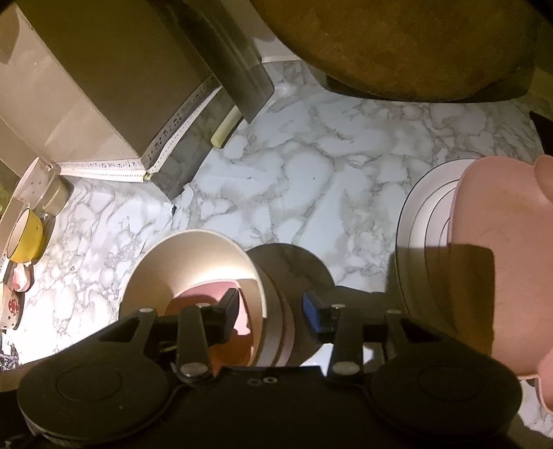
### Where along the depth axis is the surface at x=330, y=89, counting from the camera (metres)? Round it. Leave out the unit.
0.34

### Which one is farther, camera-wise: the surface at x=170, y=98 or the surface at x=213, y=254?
surface at x=170, y=98

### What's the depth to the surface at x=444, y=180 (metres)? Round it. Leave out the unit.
0.19

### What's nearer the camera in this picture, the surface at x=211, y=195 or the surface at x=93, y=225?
surface at x=211, y=195

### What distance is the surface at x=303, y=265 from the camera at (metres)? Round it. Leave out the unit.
0.23

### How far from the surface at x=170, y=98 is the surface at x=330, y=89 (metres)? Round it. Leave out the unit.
0.24

